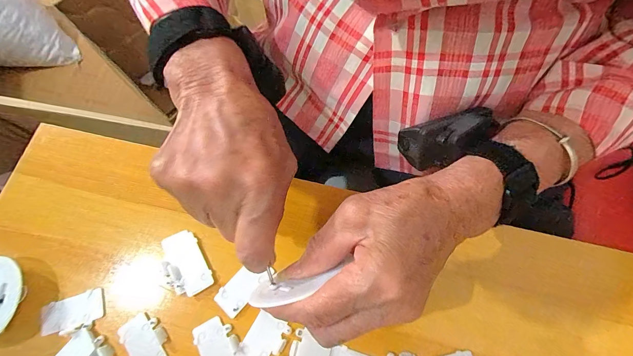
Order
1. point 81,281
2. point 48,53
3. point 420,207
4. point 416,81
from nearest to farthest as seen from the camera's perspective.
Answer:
point 420,207 < point 416,81 < point 81,281 < point 48,53

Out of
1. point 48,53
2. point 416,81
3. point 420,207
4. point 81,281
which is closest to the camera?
point 420,207

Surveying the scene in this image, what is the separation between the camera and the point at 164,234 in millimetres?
261

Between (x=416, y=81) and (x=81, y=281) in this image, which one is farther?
(x=81, y=281)

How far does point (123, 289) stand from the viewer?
0.809 feet

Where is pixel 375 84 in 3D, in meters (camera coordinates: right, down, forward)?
(0.046, -0.072, 0.237)

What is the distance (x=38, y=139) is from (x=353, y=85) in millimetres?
300

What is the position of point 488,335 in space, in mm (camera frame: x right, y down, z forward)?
(128, 117, 229)

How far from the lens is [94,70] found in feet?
3.14

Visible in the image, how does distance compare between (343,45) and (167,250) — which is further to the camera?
(167,250)

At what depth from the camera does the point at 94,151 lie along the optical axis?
11.45 inches

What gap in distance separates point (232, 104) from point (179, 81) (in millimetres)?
41

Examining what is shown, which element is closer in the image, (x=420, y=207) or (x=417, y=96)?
(x=420, y=207)

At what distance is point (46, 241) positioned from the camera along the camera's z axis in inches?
10.35

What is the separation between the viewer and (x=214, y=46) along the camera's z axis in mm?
196

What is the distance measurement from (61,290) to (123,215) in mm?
72

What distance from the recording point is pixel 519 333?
9.00 inches

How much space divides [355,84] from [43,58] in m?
1.05

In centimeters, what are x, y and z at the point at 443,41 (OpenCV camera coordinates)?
(8.5, -9.1, 20.5)

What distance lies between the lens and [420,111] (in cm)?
23.8

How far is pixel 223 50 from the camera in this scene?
0.20 meters

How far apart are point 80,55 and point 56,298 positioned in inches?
38.73

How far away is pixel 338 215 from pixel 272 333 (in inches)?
4.71
